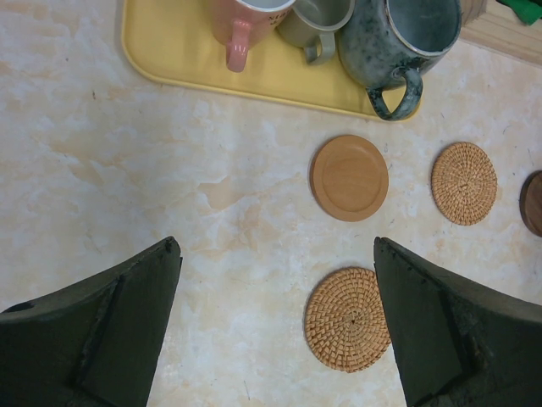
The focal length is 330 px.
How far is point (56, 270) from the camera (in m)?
0.265
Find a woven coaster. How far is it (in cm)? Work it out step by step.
Position in the image: (347, 335)
Edge pixels: (333, 273), (355, 371)
Size in pixels = √((355 − 333)² + (371 − 273)²) = 100 px
True size ≈ 10.6 cm
Distance from the camera = focal length × true size / size in pixels = 330 × 10.6 / 100 = 35.0 cm
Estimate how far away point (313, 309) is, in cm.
32.9
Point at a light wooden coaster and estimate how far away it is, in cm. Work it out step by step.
Position in the image: (349, 171)
Edge pixels: (326, 144), (373, 214)
Size in pixels = √((373 − 326)² + (214 − 144)²) = 84 px
True size ≈ 8.9 cm
Distance from the camera = focal length × true size / size in pixels = 330 × 8.9 / 84 = 35.0 cm
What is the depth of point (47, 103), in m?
0.266
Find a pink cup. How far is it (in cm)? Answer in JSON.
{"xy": [241, 21], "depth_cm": 24.2}
